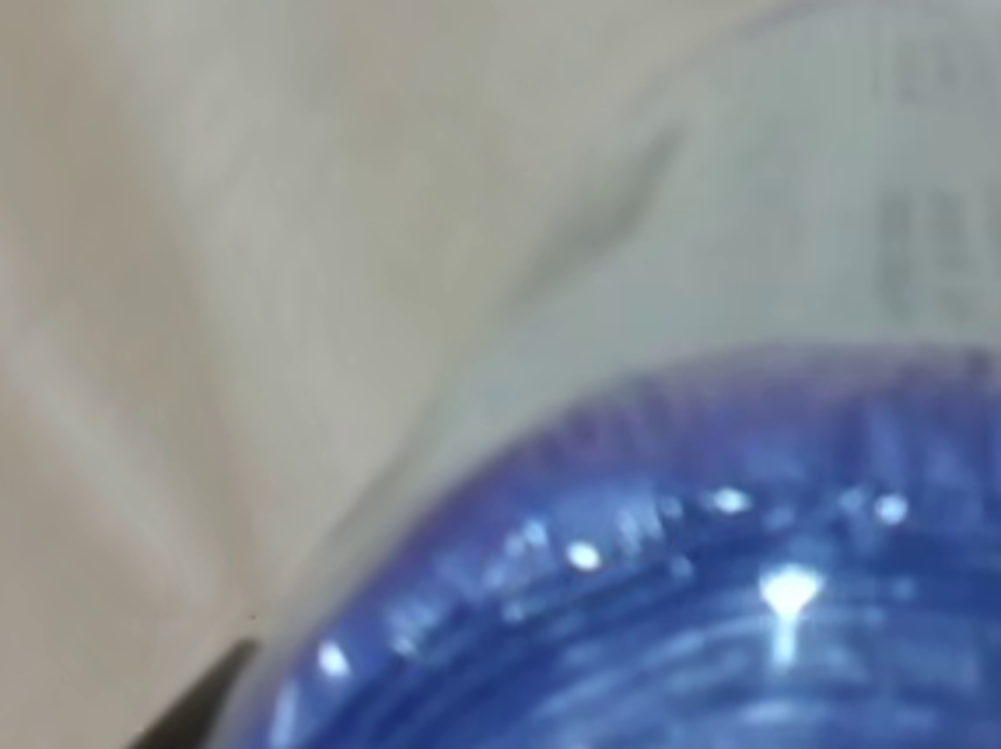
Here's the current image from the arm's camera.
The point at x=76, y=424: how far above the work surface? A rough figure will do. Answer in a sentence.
Its height is 0 cm.
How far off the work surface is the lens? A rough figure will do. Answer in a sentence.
It's 19 cm up.
